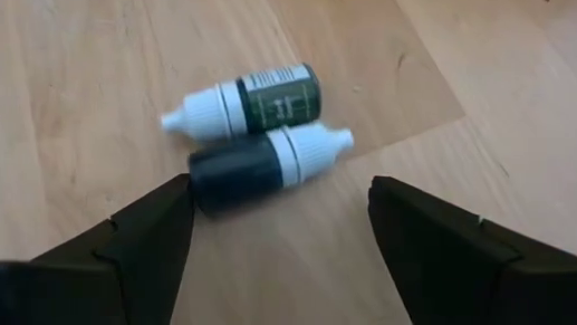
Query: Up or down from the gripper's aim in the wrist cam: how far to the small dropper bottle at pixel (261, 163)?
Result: Up 1 cm.
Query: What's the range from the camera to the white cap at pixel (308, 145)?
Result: Roughly 10 cm.
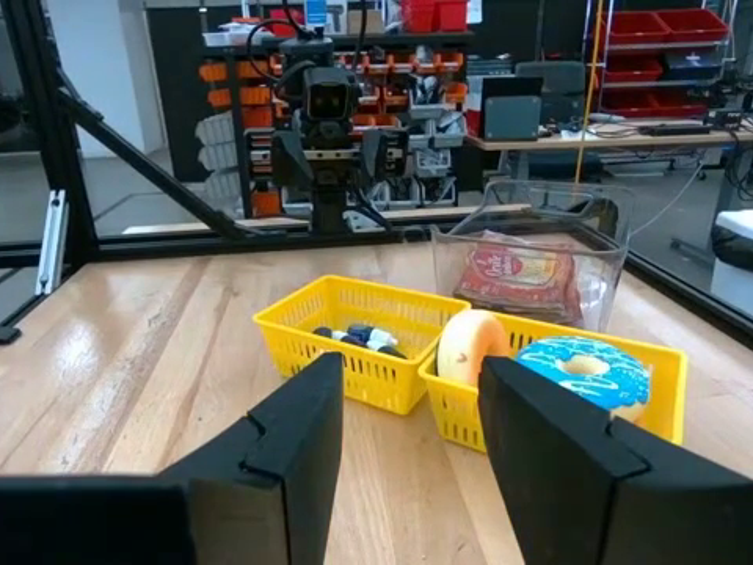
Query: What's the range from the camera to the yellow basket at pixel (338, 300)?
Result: Roughly 49 cm.
